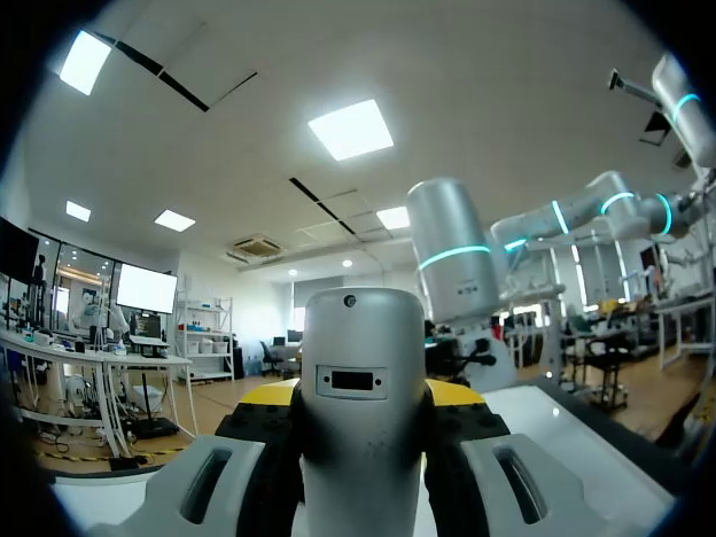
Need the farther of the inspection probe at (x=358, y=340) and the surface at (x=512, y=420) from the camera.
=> the surface at (x=512, y=420)
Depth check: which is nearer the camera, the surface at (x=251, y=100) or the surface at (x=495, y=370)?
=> the surface at (x=495, y=370)
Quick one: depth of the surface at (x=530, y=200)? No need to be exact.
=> 281 centimeters
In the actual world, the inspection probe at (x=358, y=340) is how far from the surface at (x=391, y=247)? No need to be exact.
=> 436 centimeters
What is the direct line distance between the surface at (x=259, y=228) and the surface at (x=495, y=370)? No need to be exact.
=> 390 centimeters
